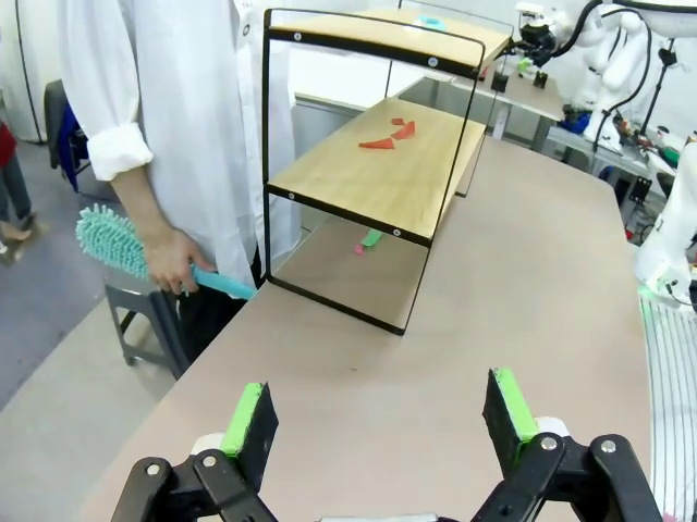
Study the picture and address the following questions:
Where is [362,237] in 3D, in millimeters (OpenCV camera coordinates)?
(16, -50, 651)

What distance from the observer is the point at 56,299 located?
1.430 m

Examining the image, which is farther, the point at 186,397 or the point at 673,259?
the point at 673,259

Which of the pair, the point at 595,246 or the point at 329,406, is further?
the point at 595,246

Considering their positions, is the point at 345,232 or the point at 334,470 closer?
the point at 334,470

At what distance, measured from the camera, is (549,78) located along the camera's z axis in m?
2.360

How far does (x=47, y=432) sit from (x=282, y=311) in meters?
1.299

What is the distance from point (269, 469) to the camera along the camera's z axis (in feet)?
1.179

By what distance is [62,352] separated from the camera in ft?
4.327

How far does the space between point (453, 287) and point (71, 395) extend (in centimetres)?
145.3

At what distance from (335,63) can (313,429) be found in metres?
1.479

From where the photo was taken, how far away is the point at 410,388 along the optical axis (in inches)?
17.67

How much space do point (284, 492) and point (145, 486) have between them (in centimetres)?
31.1

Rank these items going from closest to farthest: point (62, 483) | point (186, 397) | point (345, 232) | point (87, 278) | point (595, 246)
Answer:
point (186, 397) → point (345, 232) → point (595, 246) → point (62, 483) → point (87, 278)

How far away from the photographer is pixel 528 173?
3.016ft

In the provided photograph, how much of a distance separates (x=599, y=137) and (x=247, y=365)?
2.036 metres

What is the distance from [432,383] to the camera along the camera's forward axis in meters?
0.457

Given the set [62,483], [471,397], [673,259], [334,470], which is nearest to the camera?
[334,470]

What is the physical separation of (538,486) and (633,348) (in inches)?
24.17

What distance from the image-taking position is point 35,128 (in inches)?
96.16

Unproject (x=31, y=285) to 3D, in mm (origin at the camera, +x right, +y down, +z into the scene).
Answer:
(-1549, 85, 1455)

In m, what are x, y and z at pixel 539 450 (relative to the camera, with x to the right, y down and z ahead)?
(0.047, 0.046, 0.085)

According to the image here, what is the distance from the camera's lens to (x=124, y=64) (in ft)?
1.445
